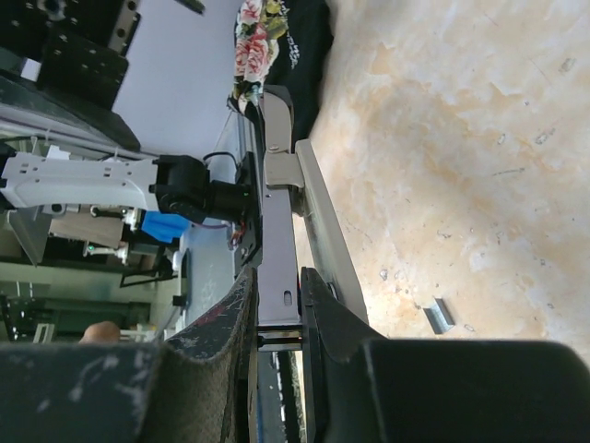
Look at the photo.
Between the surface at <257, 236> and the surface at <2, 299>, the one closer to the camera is the surface at <257, 236>.
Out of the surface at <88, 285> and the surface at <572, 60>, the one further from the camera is the surface at <88, 285>.
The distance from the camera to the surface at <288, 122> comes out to 261 millimeters.
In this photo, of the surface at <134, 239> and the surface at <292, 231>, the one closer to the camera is the surface at <292, 231>.
